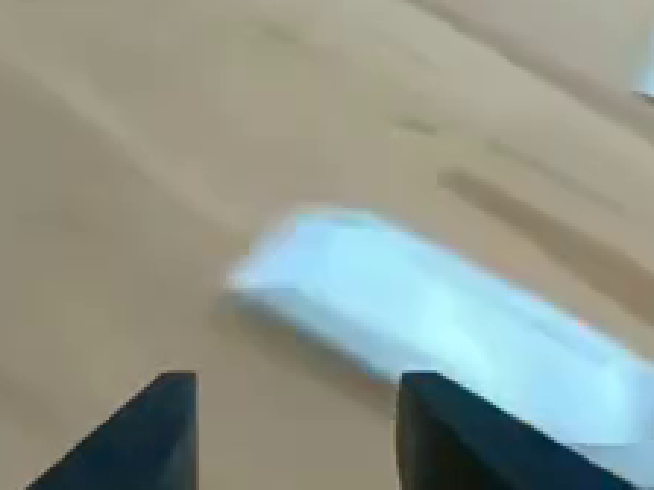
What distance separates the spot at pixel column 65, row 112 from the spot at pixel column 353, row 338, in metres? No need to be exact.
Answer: 0.10
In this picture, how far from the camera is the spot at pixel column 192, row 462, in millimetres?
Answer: 90
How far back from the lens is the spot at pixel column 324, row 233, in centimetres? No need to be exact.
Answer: 22
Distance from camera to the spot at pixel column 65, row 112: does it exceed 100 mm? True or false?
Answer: True.
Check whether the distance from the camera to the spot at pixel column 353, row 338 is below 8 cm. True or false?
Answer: False.
